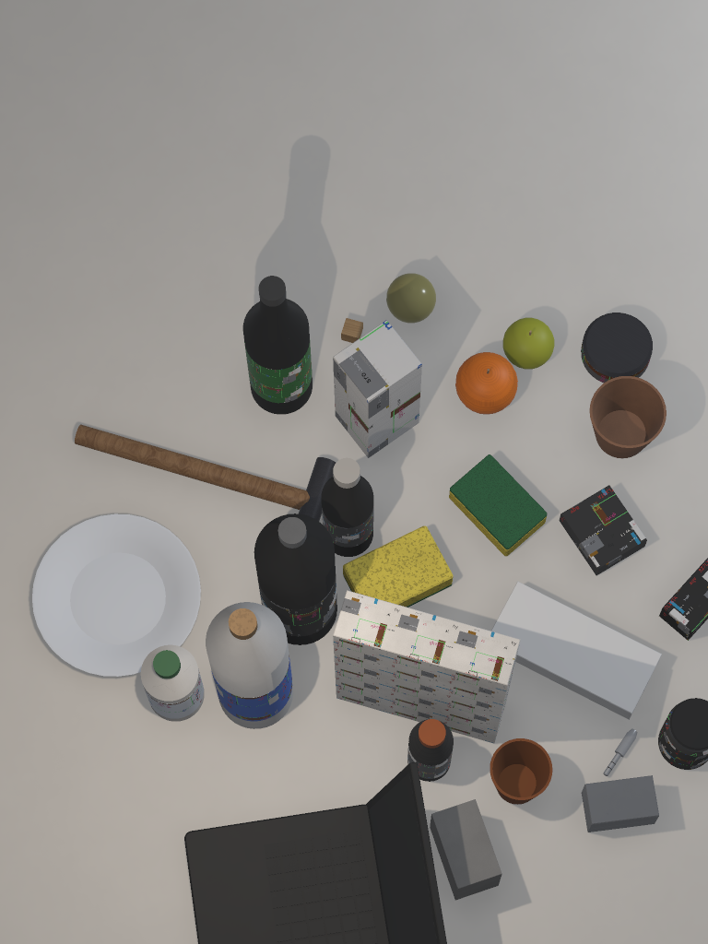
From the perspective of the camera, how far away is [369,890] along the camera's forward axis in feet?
8.981

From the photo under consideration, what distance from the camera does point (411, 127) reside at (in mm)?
3061

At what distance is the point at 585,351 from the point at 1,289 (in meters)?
0.725

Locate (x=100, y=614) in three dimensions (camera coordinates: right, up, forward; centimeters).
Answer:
(-30.0, -16.8, 285.3)

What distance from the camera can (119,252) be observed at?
300.8 cm

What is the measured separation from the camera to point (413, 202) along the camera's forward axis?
3.027 meters

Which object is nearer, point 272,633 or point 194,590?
point 272,633

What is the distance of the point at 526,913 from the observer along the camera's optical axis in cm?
274.1

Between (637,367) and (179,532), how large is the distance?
0.587m

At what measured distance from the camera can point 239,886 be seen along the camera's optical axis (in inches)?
107.90

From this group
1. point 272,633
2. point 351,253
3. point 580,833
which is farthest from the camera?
point 351,253

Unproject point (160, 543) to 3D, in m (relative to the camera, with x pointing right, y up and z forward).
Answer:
(-0.229, -0.085, 2.869)

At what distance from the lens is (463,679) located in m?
2.568

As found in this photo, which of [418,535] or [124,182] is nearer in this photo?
[418,535]

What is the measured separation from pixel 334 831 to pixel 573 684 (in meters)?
0.324

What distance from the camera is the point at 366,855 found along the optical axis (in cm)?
275.1

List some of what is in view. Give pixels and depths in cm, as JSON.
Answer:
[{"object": "block", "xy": [465, 849], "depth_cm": 268.2}, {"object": "box", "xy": [577, 650], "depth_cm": 280.6}]

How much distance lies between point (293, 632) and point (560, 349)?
1.626 ft
